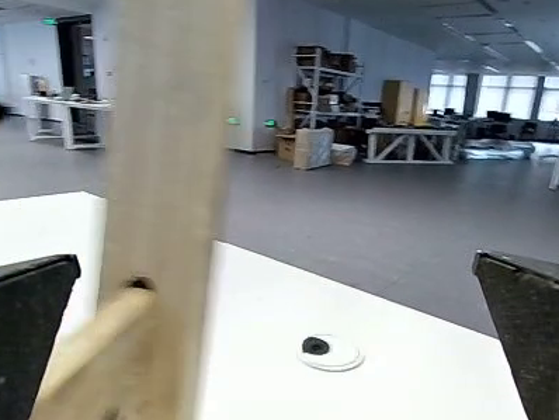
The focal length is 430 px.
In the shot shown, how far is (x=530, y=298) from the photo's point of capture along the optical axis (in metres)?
0.08

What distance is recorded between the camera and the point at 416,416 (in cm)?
29.1

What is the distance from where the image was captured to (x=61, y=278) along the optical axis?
88mm

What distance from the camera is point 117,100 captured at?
0.13 meters

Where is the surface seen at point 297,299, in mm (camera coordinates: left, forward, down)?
(-20, 459, 98)

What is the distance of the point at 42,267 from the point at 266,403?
24.8cm

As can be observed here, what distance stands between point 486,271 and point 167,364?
9.2 cm

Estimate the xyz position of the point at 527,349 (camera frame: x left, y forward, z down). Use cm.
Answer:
(-4.6, 7.9, 2.6)

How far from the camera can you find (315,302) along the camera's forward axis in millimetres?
454

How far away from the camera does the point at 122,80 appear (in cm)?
12.9

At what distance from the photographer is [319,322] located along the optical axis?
413mm

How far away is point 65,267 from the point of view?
9.0 centimetres

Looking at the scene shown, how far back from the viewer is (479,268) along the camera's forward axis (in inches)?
3.76

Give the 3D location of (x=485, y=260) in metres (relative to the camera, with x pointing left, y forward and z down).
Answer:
(-0.044, 0.093, 0.011)
